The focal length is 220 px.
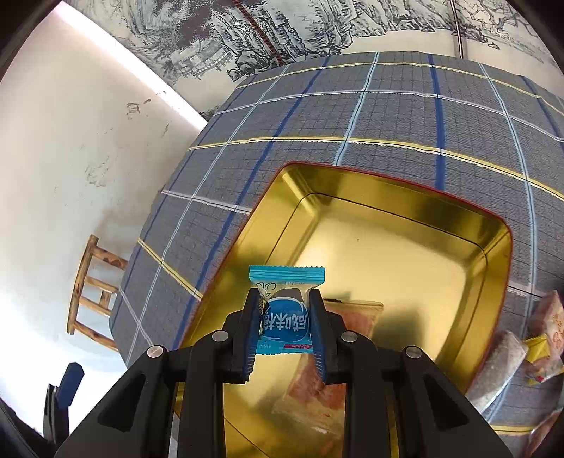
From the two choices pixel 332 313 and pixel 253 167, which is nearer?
pixel 332 313

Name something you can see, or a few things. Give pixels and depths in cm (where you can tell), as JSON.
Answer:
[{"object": "gold tin", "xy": [405, 208], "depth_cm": 13.8}, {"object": "blue candy", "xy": [286, 319], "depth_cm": 10.6}, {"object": "sausage packet", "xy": [319, 381]}]

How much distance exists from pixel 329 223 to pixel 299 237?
3.0 cm

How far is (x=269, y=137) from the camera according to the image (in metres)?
0.28

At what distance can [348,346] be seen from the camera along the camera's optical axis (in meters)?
0.07

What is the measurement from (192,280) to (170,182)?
0.25 m

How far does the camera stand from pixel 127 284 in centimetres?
32.8

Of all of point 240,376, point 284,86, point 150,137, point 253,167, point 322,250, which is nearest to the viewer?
point 240,376

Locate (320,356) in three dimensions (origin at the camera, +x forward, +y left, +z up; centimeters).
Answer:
(7.4, -1.5, -4.5)

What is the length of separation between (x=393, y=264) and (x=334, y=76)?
1.061 ft

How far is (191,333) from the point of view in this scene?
0.15 meters

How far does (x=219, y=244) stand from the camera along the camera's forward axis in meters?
0.24

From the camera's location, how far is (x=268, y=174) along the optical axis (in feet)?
0.81

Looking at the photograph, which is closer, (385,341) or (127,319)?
(385,341)

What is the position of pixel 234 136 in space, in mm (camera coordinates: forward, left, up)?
(329, 80, 172)

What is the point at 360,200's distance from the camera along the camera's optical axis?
0.17 m

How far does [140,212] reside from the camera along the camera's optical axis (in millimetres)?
799

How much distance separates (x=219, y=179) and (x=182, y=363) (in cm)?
27.0
